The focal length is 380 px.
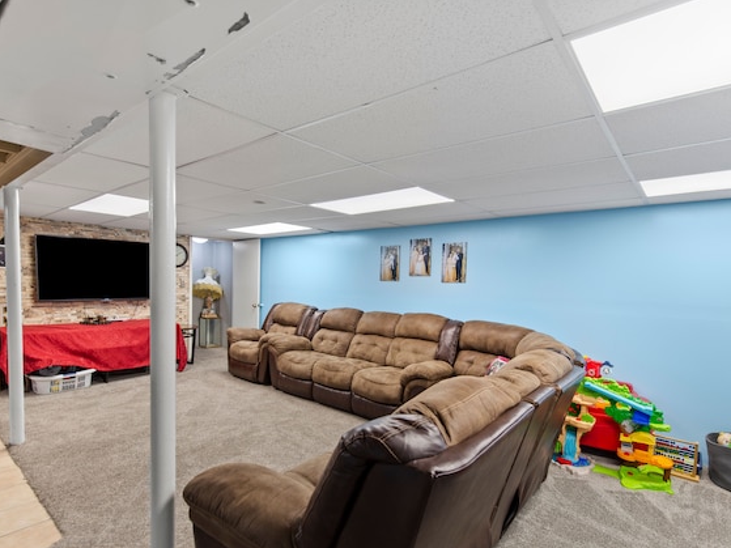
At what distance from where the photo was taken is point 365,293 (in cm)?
542

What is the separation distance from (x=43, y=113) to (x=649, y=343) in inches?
178

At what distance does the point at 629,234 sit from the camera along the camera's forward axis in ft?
11.4

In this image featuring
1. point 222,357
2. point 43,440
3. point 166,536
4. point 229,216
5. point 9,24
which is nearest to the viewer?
point 9,24

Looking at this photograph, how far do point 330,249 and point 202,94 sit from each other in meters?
4.29

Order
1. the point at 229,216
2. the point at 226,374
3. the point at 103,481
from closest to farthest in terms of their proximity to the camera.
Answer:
the point at 103,481
the point at 229,216
the point at 226,374

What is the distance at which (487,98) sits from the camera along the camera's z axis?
1.55 m

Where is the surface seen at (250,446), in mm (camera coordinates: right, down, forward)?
(-966, 1451, 3162)

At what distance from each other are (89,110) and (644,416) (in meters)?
4.18

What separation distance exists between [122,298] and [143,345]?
1.06 metres

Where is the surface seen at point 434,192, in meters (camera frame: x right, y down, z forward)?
(0.58, -0.68, 3.17)

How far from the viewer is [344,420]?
3.86m

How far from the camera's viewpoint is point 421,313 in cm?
470

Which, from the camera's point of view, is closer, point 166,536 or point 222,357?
point 166,536

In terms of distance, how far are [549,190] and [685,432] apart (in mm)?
2353

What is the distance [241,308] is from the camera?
282 inches

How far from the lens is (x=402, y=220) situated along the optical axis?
177 inches

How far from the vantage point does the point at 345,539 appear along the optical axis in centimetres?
110

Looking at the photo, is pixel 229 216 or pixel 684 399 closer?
pixel 684 399

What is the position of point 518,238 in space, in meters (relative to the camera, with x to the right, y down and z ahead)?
(1.67, -0.39, 4.12)

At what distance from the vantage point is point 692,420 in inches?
124

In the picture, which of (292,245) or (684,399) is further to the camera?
(292,245)

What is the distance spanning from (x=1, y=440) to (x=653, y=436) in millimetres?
5352
